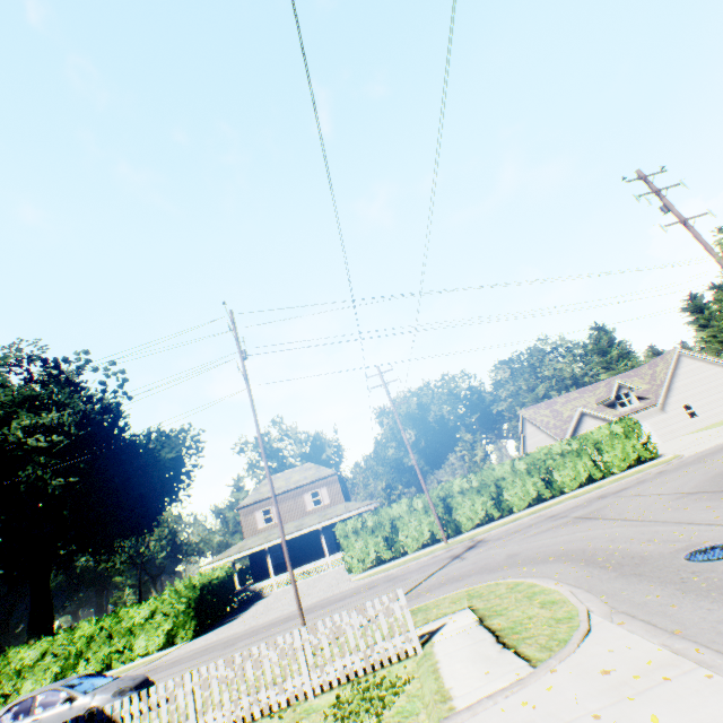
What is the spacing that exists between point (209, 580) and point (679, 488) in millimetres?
28742

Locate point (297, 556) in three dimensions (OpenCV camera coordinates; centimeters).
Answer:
(-603, 1841, 3416)

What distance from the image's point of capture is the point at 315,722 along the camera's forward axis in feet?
21.8

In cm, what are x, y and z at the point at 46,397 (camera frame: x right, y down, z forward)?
(-3710, 420, 4262)

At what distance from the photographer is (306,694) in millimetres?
7883

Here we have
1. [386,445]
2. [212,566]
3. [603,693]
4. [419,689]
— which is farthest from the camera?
[386,445]

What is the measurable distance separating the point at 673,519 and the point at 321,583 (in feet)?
71.8

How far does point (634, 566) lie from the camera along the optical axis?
8375mm

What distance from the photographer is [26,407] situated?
40.1 m

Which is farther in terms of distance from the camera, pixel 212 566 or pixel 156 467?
pixel 156 467

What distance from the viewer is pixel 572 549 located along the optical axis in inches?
447

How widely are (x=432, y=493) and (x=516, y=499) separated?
542 cm

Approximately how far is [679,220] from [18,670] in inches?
1610

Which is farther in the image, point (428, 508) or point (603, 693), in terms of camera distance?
point (428, 508)

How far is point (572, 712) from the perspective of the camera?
4488 millimetres

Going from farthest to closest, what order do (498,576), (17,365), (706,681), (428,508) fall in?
(17,365) > (428,508) > (498,576) > (706,681)

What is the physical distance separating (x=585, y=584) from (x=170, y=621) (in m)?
23.8

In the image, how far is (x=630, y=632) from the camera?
579 cm

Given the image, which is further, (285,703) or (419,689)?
(285,703)

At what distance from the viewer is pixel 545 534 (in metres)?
14.7

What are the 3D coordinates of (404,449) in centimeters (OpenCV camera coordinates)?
(918, 1848, 7631)

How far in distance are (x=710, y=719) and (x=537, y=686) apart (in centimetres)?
212

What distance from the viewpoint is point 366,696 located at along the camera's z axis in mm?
6855
